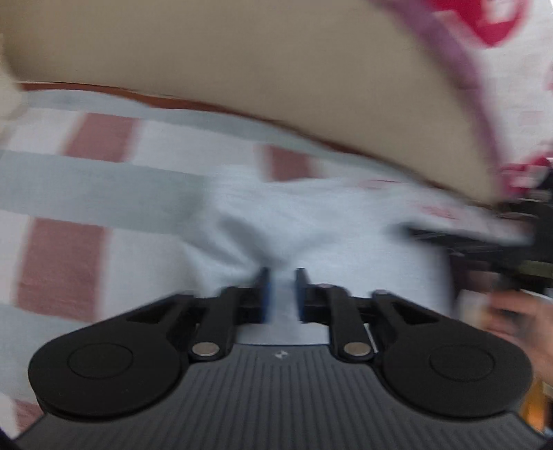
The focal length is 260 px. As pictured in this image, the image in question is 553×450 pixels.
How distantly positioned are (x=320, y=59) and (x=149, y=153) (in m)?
0.218

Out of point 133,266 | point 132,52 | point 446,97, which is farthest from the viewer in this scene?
point 446,97

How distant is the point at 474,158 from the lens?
16.46 inches

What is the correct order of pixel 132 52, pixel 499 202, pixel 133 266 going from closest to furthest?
pixel 133 266 < pixel 132 52 < pixel 499 202

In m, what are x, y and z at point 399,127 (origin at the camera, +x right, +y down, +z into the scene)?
(0.191, -0.147, 0.354)

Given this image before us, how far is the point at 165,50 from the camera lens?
223mm

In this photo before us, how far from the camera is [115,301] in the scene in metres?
0.141

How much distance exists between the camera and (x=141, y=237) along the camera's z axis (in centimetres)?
17.4

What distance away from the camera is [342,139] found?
0.365 meters

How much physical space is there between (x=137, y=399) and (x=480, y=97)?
50.0 centimetres

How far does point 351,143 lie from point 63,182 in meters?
0.374

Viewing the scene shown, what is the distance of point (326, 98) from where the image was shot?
1.009 ft

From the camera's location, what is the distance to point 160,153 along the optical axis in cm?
22.0

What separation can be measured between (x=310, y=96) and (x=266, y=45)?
9.0cm

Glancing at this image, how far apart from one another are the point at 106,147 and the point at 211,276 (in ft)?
0.529

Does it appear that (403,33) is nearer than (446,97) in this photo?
Yes

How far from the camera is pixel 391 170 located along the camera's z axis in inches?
16.47

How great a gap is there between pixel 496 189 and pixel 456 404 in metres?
0.757

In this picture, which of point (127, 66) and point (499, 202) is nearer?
point (127, 66)

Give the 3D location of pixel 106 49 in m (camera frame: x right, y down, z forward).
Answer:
(-0.198, -0.199, 0.197)

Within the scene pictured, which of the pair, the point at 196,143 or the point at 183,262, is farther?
the point at 196,143

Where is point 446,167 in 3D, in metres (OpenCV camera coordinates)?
(0.346, -0.111, 0.442)

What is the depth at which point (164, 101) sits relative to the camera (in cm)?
25.7
